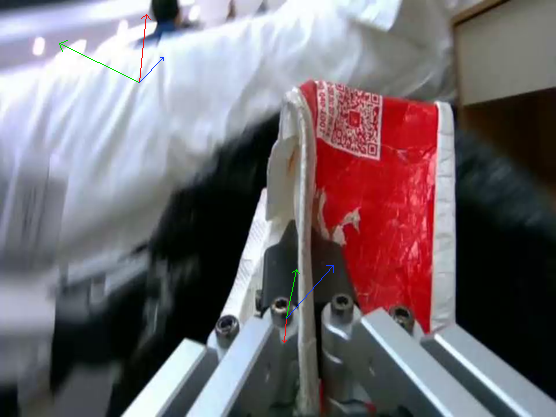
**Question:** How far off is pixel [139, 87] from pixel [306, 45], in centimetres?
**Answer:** 31.6 centimeters

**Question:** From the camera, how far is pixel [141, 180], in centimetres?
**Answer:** 47.8 centimeters

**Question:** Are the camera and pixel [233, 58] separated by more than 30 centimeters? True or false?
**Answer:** true

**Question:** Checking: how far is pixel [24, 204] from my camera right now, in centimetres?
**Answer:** 42.1 centimeters

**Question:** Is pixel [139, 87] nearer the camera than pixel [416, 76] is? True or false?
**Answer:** true

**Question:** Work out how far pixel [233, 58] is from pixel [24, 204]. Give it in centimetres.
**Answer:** 37.2 centimeters

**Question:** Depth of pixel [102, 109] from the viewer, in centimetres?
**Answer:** 44.9 centimeters

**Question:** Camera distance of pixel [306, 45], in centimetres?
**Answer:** 57.1 centimeters

